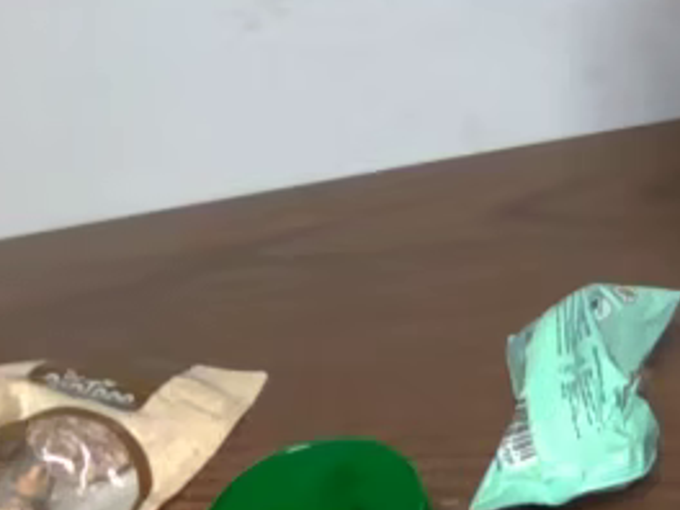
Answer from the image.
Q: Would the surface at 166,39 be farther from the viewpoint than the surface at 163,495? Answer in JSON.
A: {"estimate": true}
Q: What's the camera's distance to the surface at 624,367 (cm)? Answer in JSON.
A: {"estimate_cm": 30.4}
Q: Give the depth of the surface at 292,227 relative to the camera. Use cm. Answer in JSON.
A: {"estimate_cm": 59.6}
